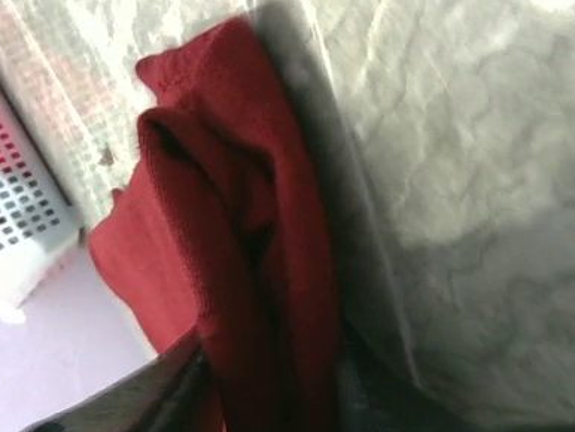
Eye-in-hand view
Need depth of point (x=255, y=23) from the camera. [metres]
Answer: Approximately 0.114m.
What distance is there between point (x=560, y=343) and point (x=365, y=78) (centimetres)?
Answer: Looks like 5.0cm.
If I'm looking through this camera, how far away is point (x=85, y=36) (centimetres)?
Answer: Looks like 22.5cm.
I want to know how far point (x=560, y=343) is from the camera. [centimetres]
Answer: About 8.3cm from the camera.
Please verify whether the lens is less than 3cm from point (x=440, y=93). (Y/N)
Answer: N
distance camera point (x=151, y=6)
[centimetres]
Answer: It's roughly 15.4cm from the lens.
